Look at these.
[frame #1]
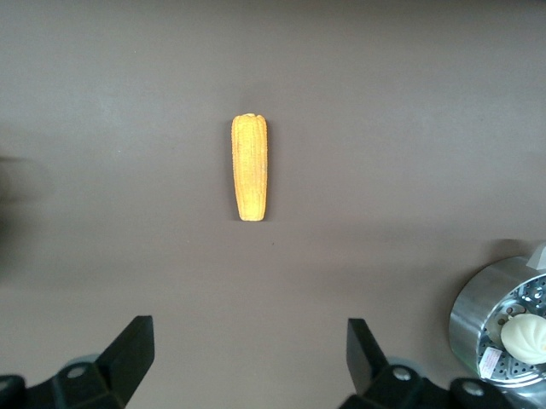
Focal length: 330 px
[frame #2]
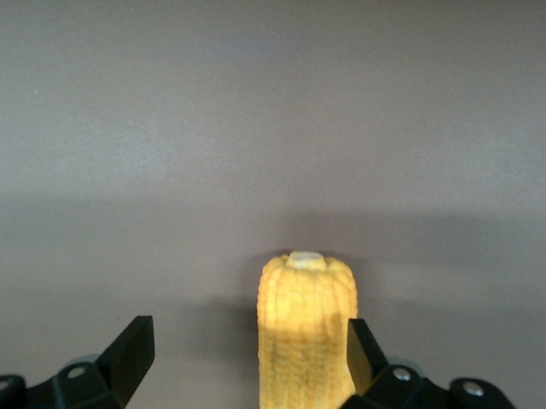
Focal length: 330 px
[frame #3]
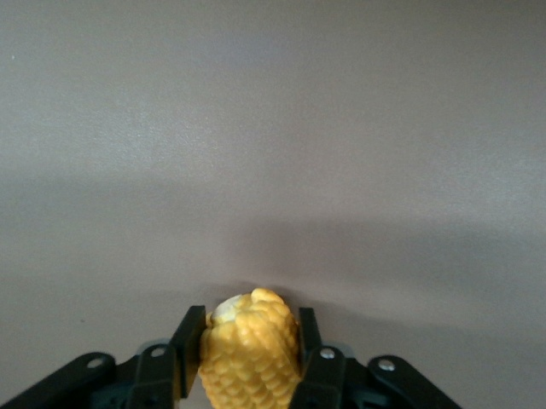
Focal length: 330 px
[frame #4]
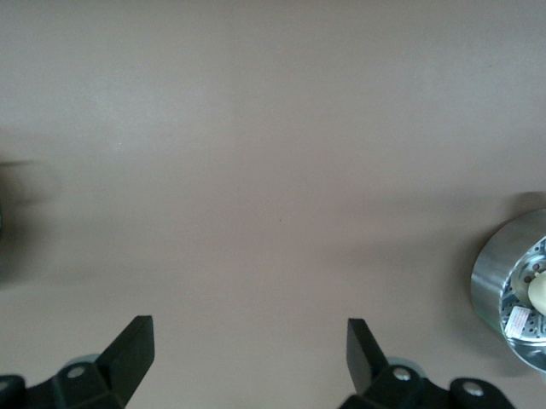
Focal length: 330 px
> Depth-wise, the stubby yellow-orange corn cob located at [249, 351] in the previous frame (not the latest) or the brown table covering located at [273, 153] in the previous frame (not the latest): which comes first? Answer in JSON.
{"answer": "stubby yellow-orange corn cob"}
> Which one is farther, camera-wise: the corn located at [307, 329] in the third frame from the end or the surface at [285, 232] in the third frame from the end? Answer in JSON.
{"answer": "surface at [285, 232] in the third frame from the end"}
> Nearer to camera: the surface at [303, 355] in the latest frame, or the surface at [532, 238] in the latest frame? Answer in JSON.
{"answer": "surface at [532, 238] in the latest frame"}
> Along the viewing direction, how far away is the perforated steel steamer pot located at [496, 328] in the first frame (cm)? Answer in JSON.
{"answer_cm": 56.2}
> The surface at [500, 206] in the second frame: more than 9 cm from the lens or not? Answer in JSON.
{"answer": true}
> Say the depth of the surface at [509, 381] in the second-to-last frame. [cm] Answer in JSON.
{"answer_cm": 16.9}
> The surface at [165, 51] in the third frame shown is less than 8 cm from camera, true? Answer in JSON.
{"answer": false}
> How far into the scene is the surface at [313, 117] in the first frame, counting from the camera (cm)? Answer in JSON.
{"answer_cm": 50.5}
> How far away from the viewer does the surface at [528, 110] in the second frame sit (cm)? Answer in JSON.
{"answer_cm": 18.3}
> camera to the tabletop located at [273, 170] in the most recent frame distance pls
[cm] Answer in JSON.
{"answer_cm": 51.1}
